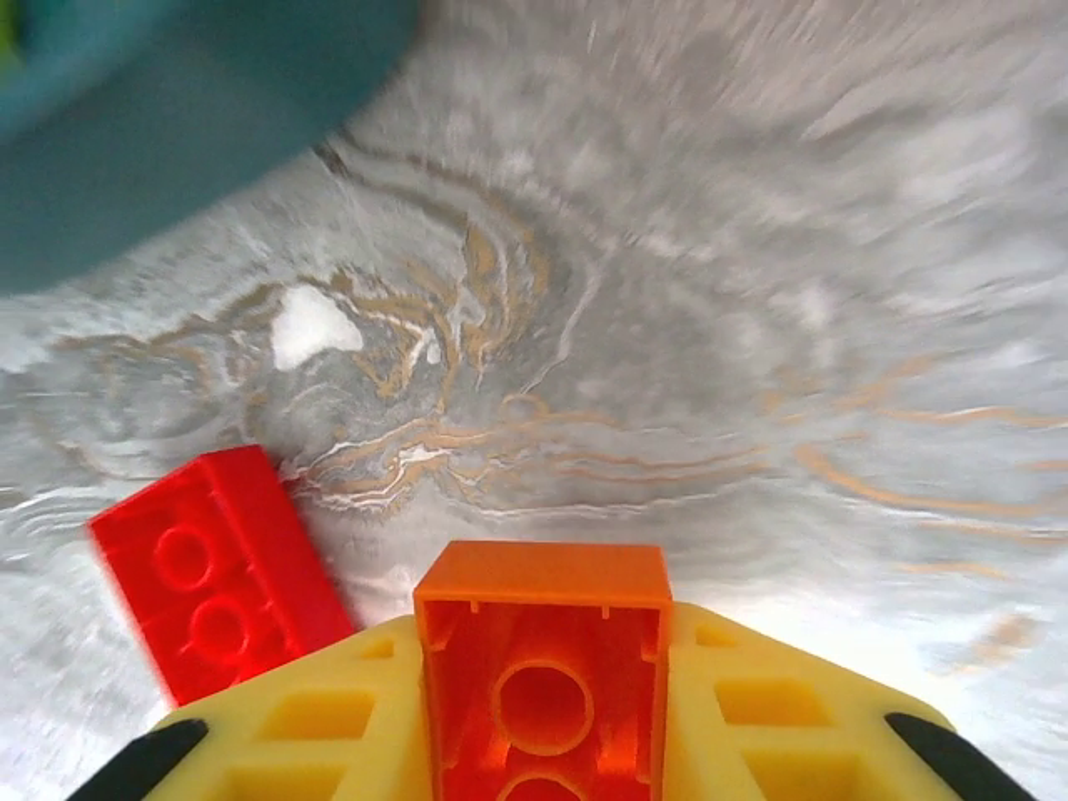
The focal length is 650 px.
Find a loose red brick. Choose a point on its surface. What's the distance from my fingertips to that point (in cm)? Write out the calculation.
Where the fingertips would meet: pixel (543, 648), depth ≈ 9.3 cm
Loose red brick: pixel (219, 569), depth ≈ 12.6 cm
Ahead = object depth − fingertip depth = 12.6 − 9.3 = 3.3 cm
Right of the fingertips ≈ -6.3 cm
Down from the fingertips ≈ -0.2 cm
Distance = √(ahead² + right² + down²) = √(3.3² + (-6.3)² + (-0.2)²) = 7.1 cm
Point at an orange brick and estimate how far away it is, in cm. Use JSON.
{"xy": [543, 670], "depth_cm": 8.3}
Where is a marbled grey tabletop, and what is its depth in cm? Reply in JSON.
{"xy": [751, 334], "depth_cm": 12.6}
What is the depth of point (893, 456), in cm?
12.2
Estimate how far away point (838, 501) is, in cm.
12.5
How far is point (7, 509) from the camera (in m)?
0.160
